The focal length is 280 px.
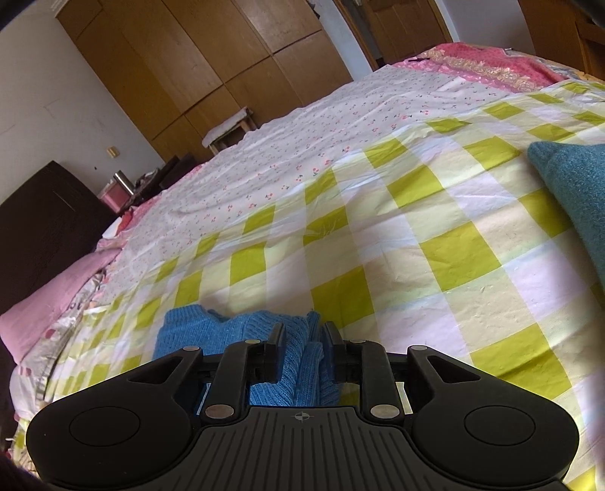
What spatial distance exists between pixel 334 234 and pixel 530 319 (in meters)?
0.207

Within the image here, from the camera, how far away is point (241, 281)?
336 millimetres

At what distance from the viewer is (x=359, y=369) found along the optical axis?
0.092m

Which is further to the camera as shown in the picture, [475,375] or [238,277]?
[238,277]

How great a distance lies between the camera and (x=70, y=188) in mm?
1116

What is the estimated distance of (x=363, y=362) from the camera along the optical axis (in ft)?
0.267

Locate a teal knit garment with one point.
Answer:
[578,196]

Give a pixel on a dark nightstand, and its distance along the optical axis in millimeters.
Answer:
(146,190), 1349 millimeters

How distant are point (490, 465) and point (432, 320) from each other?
0.526 ft

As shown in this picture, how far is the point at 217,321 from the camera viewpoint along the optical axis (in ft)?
0.855

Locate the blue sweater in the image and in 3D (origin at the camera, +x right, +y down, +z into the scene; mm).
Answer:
[226, 332], at (-65, 61, 230)

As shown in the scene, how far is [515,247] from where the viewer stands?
18.2 cm

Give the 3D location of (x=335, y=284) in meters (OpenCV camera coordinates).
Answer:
(0.029, 0.021, 0.255)

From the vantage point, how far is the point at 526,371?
12.3 centimetres

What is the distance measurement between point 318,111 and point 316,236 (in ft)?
1.775

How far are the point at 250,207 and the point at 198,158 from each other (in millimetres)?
1828

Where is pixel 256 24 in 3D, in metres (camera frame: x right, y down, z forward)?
(-0.319, -1.636, 1.422)

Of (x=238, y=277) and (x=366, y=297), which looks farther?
(x=238, y=277)

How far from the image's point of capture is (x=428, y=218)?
9.76 inches

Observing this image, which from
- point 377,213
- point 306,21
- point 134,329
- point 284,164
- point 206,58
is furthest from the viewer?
point 206,58

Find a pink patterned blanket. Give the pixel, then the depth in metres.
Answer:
(491, 64), 0.462 metres
